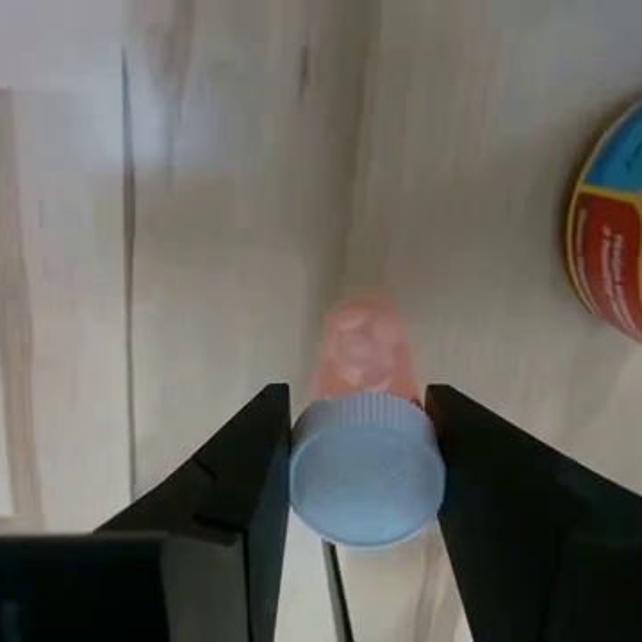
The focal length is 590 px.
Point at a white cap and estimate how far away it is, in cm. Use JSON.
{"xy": [366, 464], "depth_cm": 9.2}
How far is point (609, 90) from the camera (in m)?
0.156
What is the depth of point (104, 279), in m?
0.199
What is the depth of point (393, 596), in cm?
25.5
